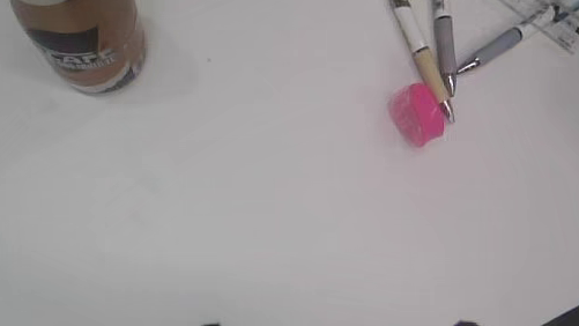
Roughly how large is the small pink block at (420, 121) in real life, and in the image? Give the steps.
Physical size ≈ 3.9 cm
Edges: (401, 89), (431, 139)
Apparent size = √((431 − 401)² + (139 − 89)²) = 58 px
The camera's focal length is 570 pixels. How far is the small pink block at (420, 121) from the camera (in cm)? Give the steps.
Depth = focal length × physical size ÷ apparent size = 570 × 3.9 ÷ 58 = 38.3 cm
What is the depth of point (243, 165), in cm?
36.8
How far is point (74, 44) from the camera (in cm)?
28.1
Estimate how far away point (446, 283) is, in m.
0.388
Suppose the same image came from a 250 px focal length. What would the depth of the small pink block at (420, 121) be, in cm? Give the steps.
Depth = focal length × physical size ÷ apparent size = 250 × 3.9 ÷ 58 = 16.8 cm
